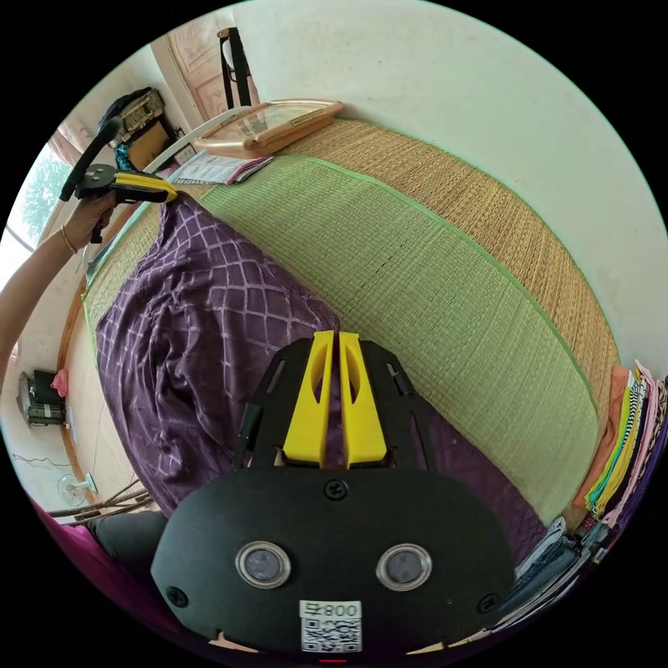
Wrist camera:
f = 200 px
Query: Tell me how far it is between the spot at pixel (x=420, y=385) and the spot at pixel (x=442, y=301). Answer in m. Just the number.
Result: 0.109
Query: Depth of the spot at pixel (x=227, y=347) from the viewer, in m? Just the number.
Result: 0.211
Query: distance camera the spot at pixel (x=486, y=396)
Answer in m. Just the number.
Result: 0.201
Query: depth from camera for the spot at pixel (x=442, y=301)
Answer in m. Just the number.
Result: 0.225
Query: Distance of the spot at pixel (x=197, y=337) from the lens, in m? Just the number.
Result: 0.212
